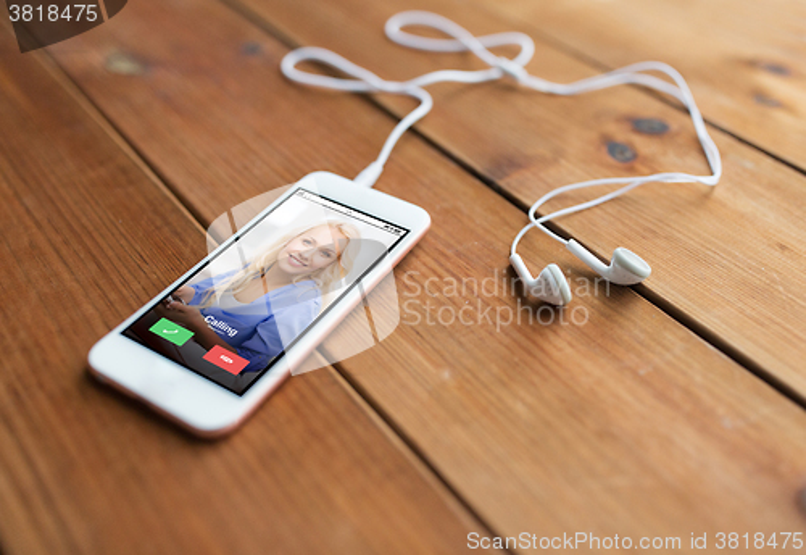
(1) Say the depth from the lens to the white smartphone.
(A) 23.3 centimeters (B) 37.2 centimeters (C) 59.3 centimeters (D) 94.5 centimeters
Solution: (A) 23.3 centimeters
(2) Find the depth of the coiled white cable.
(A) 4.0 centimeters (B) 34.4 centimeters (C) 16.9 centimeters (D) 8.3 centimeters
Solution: (B) 34.4 centimeters
